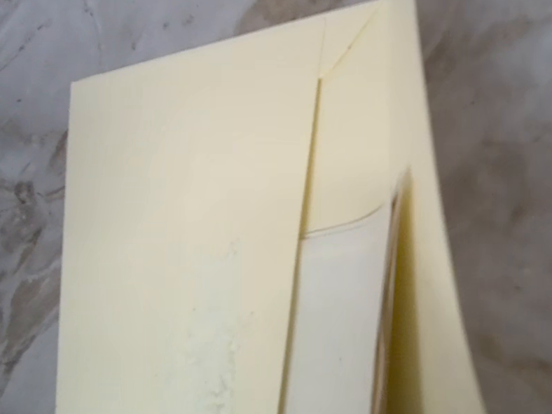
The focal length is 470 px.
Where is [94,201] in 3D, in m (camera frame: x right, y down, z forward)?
(-0.053, -0.001, 0.156)

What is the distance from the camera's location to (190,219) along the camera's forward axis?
13.1 cm

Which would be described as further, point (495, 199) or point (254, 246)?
point (254, 246)

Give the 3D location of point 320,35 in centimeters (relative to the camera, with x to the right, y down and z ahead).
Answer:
(1.1, -3.8, 11.3)

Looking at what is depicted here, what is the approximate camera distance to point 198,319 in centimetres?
12.5

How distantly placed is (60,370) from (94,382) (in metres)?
0.017

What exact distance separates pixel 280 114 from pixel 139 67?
0.181ft

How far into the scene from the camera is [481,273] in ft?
0.281

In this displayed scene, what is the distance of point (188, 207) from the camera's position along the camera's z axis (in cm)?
13.2

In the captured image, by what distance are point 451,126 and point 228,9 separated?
0.231 feet

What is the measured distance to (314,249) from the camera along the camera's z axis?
0.106m

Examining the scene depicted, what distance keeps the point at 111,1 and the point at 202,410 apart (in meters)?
0.119

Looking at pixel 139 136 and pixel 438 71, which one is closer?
pixel 438 71

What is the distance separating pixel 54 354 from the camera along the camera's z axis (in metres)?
0.161

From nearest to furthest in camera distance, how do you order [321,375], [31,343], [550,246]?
[550,246]
[321,375]
[31,343]

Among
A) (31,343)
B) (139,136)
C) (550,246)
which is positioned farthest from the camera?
(31,343)

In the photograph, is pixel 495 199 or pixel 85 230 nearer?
pixel 495 199

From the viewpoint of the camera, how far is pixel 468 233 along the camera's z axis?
8.8cm

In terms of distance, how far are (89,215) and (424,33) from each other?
0.111 m

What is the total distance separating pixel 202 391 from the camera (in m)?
0.122

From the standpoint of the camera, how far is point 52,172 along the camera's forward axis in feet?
0.562

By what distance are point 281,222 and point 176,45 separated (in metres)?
0.062

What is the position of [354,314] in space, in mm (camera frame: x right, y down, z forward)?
(17, 22, 98)
